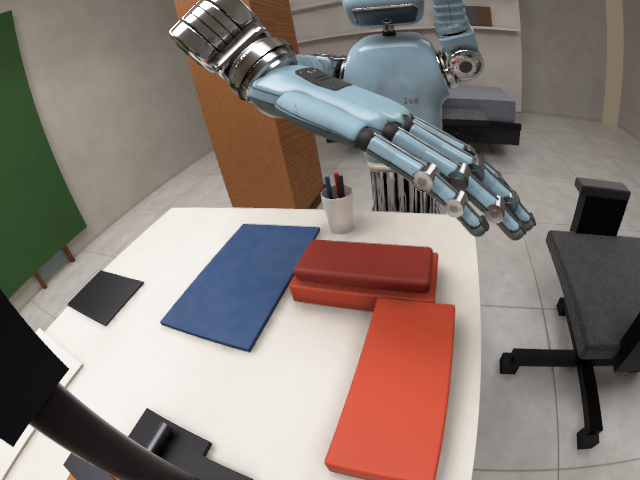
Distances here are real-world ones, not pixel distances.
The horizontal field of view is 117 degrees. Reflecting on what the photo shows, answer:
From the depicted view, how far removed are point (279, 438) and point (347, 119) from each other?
1.310 feet

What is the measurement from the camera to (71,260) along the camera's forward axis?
2.45 m

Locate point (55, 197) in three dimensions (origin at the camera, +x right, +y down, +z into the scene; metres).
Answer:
(-2.516, -0.404, 2.226)

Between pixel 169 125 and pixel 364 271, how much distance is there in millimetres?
4063

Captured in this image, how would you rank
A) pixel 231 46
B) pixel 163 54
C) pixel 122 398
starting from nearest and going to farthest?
1. pixel 231 46
2. pixel 122 398
3. pixel 163 54

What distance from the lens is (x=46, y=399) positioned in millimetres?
131

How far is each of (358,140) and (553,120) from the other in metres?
5.24

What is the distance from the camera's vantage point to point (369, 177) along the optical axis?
2730 millimetres

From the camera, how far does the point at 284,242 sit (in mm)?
739

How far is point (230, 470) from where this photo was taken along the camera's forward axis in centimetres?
31.9

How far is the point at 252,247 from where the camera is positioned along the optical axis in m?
0.74

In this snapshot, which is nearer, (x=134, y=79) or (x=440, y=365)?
(x=440, y=365)

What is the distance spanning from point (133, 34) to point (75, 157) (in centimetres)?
170.1

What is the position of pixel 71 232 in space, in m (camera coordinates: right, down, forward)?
(-2.459, -0.074, 2.430)

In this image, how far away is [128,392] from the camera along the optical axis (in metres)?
0.45

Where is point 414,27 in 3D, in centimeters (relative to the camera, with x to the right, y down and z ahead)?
(115.6, -260.1, 311.4)

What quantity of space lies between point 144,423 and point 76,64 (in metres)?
3.58

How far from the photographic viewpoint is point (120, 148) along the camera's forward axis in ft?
9.79

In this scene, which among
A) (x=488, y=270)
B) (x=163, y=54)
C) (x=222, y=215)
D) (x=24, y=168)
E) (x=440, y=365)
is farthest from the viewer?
(x=163, y=54)

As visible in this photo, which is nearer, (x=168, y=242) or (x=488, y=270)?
(x=168, y=242)

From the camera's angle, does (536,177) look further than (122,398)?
Yes

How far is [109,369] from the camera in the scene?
19.52 inches

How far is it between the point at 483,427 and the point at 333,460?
94.6cm
